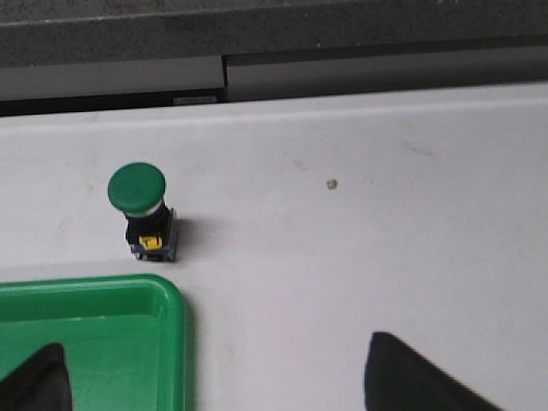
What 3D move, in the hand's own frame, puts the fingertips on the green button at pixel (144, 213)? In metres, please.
Using the gripper's own axes, the move from the fingertips to the green button at pixel (144, 213) is 0.048m to the left, 0.030m down and 0.215m forward.
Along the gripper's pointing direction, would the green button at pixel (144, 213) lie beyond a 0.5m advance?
no
